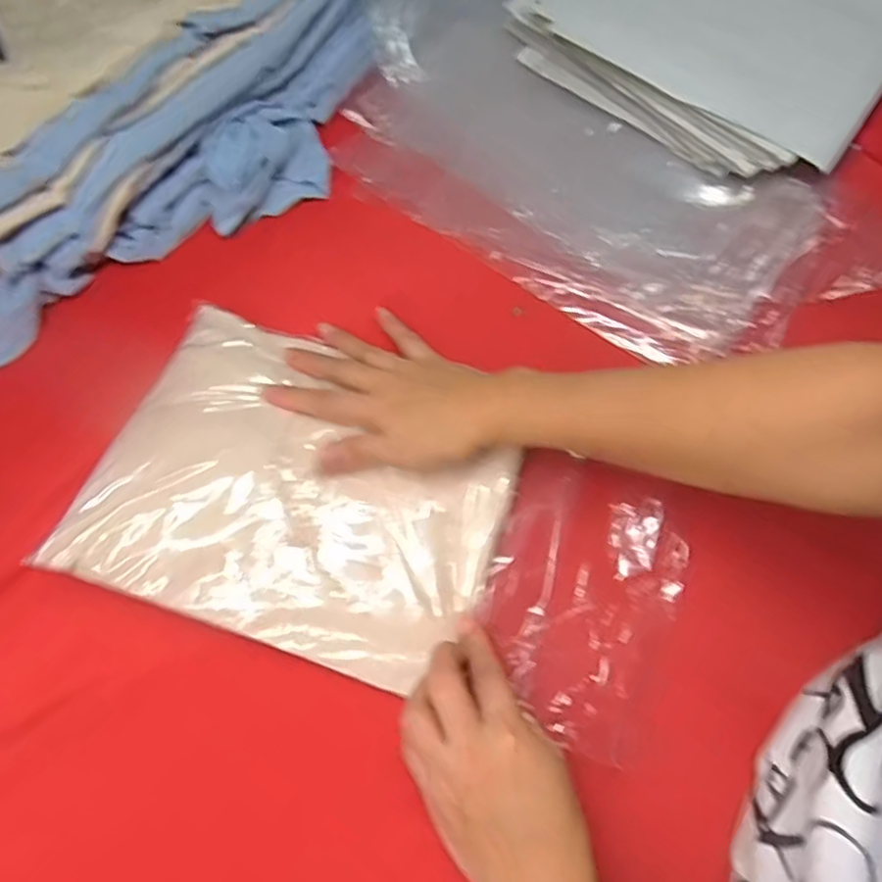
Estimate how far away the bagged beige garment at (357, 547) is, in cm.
40.2
